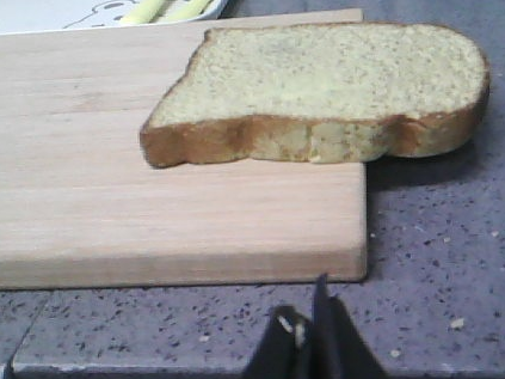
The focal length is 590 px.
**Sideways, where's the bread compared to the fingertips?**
5 mm to the right

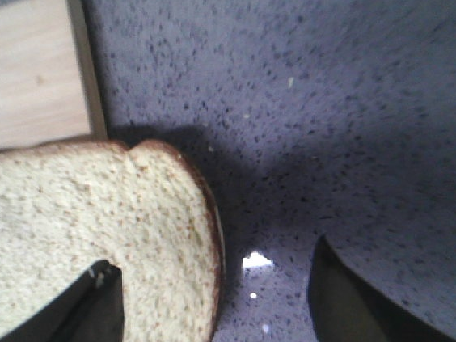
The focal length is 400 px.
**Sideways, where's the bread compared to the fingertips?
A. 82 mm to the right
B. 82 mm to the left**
B

